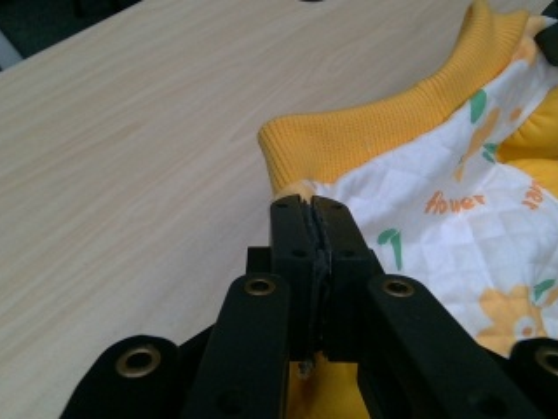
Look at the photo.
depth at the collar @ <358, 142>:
11.3 centimeters
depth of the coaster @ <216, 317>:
Not in this picture
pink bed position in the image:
Not in this picture
